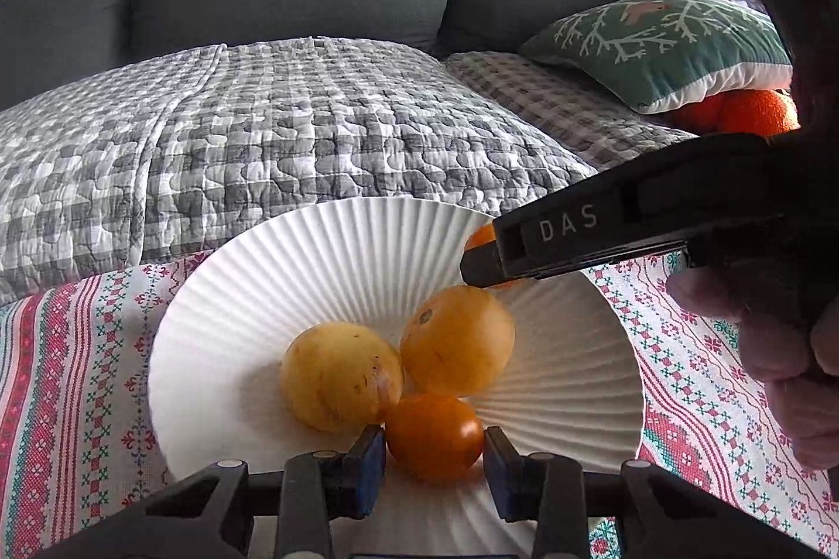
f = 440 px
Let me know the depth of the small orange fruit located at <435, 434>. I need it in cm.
14.0 centimeters
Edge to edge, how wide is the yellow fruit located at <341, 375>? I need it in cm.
4.8 centimeters
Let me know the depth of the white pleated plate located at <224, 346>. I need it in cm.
17.6 centimeters
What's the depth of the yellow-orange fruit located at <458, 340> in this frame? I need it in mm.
173 millimeters
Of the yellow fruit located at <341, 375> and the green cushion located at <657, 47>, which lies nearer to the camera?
the yellow fruit
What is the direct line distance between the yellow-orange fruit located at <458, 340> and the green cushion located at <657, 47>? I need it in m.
0.432 meters
